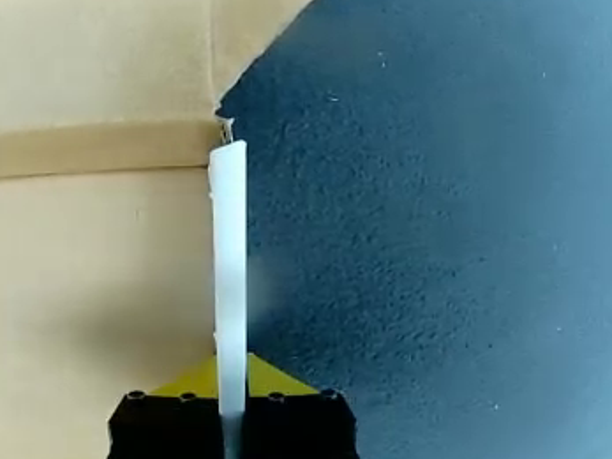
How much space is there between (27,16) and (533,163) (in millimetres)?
183

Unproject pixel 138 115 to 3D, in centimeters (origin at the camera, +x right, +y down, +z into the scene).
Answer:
(-4.4, -3.1, 8.9)

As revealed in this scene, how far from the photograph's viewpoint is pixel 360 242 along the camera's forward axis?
0.356 feet

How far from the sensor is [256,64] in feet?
0.317

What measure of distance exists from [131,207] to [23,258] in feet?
0.124

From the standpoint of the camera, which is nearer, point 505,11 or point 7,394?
point 7,394

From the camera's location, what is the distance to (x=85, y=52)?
8.3 cm

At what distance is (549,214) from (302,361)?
10.9 centimetres

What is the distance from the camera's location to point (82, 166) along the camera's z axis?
0.290ft

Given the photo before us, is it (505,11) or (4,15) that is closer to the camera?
(4,15)

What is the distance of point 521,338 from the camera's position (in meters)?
0.129

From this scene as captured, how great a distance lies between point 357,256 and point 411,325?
3.1 centimetres

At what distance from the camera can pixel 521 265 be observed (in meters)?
0.124

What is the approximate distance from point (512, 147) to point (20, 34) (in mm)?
169

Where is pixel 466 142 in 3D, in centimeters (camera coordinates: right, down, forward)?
(5.4, -2.8, 11.3)

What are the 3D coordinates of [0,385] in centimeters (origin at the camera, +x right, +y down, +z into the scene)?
(-10.0, 5.5, 8.6)

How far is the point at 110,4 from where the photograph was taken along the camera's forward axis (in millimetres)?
85

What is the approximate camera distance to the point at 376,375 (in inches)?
4.54

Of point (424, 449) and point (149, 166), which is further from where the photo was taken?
point (424, 449)

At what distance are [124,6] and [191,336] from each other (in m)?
0.100

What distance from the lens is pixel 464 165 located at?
11.4cm
